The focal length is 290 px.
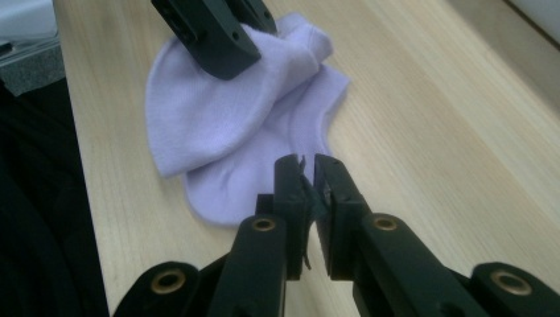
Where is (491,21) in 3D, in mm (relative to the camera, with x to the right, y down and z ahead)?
(129, -83, 174)

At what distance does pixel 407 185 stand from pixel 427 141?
27mm

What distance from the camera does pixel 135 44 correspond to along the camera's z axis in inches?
7.10

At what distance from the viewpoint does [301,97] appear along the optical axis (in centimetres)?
15.3

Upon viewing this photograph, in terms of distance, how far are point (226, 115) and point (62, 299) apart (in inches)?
7.65

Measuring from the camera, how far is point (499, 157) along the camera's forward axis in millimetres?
140

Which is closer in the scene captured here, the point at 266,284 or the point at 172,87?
the point at 266,284

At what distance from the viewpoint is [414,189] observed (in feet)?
0.445

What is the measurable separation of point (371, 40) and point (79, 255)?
0.852 feet

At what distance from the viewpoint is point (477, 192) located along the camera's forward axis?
0.134 metres

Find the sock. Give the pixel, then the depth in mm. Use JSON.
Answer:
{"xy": [218, 112], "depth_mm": 122}

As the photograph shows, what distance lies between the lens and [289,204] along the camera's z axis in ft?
0.229

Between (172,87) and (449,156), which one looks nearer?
(172,87)

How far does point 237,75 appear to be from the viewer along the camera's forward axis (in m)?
0.113

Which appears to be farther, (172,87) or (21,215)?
(21,215)

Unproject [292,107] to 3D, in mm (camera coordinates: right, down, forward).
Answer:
(7, -27, 151)

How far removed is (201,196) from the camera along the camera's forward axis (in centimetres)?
13.6

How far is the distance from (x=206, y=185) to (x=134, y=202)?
3.7 cm
